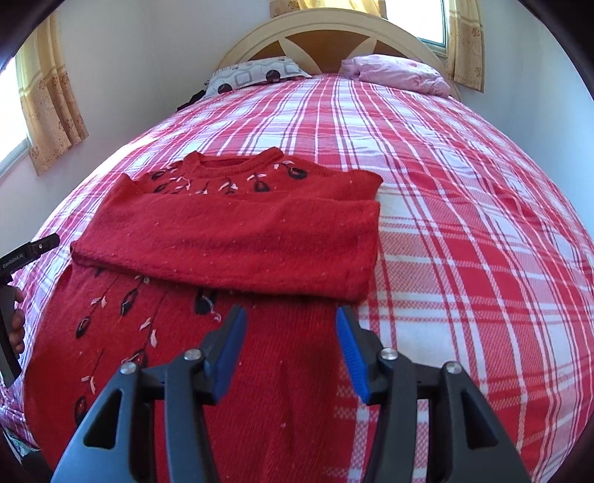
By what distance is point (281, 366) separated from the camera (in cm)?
12.1

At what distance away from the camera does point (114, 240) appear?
207 millimetres

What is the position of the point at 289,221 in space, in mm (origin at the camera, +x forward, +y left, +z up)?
(179, 1, 26)

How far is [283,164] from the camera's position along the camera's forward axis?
0.936 feet

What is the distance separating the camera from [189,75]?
1.30 metres

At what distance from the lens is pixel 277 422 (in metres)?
0.10

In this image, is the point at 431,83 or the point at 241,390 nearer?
the point at 241,390

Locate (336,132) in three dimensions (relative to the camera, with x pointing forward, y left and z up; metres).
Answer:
(0.375, -0.087, 0.227)

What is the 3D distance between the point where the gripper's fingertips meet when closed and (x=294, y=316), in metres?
0.01

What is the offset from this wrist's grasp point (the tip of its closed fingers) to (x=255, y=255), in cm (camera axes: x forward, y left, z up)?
(3.8, 2.7, 3.5)

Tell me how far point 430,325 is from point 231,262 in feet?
0.49

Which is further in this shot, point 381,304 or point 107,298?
point 107,298

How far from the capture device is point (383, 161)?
0.29 metres

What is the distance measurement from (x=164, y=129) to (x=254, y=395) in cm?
82.8

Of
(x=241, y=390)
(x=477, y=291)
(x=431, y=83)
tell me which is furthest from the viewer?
(x=431, y=83)

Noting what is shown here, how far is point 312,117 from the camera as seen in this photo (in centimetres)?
44.7

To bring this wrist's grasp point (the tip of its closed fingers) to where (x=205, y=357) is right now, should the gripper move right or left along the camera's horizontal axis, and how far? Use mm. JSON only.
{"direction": "left", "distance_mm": 32}

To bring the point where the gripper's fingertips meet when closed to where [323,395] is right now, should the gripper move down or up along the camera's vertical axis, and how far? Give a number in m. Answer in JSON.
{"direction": "down", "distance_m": 0.041}

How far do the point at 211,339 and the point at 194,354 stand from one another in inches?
0.51

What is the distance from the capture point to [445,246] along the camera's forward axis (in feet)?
0.56

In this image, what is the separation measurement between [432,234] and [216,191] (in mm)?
247

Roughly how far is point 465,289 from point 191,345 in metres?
0.21

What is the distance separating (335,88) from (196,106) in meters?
0.62

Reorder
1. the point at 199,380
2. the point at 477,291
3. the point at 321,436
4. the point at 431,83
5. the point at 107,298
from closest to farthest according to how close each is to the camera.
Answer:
the point at 199,380, the point at 321,436, the point at 477,291, the point at 107,298, the point at 431,83

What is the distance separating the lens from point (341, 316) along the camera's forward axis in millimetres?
106

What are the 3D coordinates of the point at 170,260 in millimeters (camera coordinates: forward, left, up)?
(176, 102, -5)
